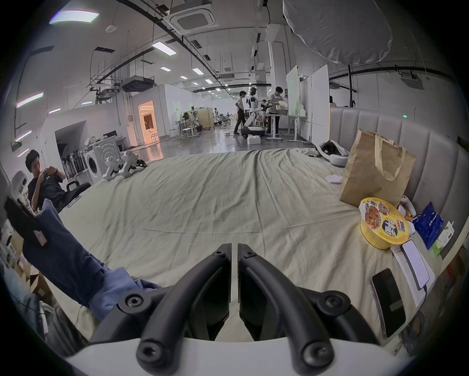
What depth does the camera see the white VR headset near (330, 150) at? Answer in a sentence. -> The white VR headset near (330, 150) sits about 29.7 in away.
